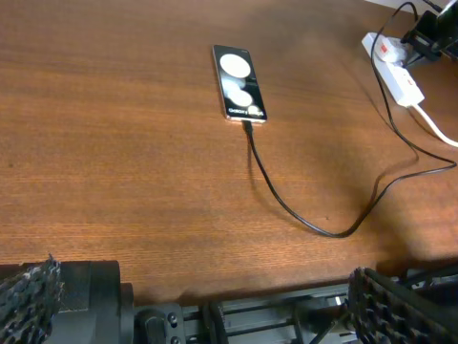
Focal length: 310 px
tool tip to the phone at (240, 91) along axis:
445 millimeters
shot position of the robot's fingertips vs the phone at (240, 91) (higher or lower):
lower
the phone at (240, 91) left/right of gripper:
right
